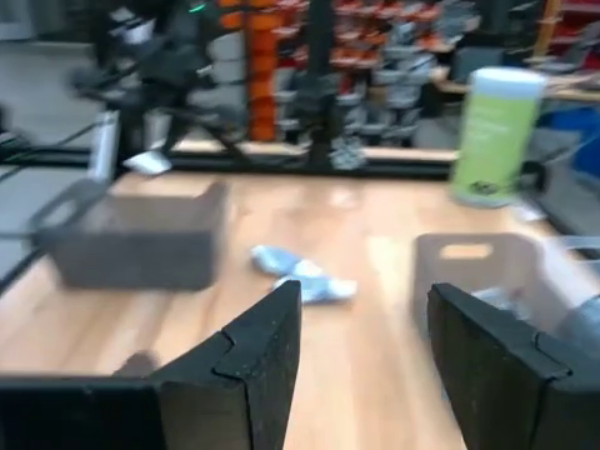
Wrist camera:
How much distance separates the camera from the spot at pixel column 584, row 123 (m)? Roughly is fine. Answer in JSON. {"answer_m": 3.1}
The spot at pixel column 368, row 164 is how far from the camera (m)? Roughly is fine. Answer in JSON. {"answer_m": 0.8}
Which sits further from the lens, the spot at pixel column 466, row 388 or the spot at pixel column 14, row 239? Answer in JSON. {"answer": "spot at pixel column 14, row 239"}
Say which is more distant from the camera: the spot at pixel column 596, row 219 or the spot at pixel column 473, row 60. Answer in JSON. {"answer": "spot at pixel column 596, row 219"}
